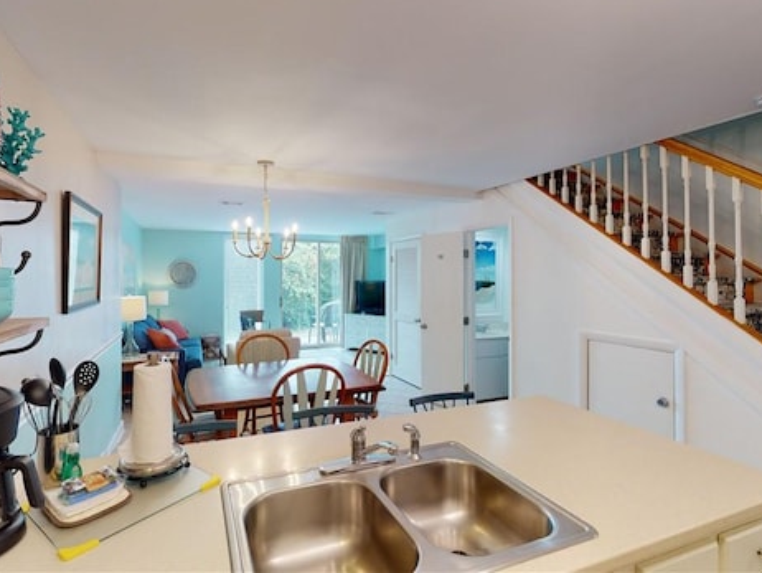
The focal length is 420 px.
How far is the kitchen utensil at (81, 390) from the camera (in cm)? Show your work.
Endpoints: (97, 364), (68, 422)
True size ≈ 16.7 cm
Apparent size = √((97 − 68)² + (422 − 364)²) = 65 px
Depth = focal length × true size / apparent size = 420 × 16.7 / 65 = 107.9 cm
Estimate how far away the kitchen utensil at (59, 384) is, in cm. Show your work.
Endpoints: (56, 358), (61, 427)
True size ≈ 16.9 cm
Apparent size = √((61 − 56)² + (427 − 358)²) = 69 px
Depth = focal length × true size / apparent size = 420 × 16.9 / 69 = 102.9 cm
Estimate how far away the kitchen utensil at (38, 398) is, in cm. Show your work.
Endpoints: (25, 378), (41, 431)
True size ≈ 12.3 cm
Apparent size = √((41 − 25)² + (431 − 378)²) = 55 px
Depth = focal length × true size / apparent size = 420 × 12.3 / 55 = 93.9 cm
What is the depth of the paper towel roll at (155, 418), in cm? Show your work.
Endpoints: (152, 363), (151, 463)
True size ≈ 26.8 cm
Apparent size = √((152 − 151)² + (463 − 363)²) = 100 px
Depth = focal length × true size / apparent size = 420 × 26.8 / 100 = 112.6 cm
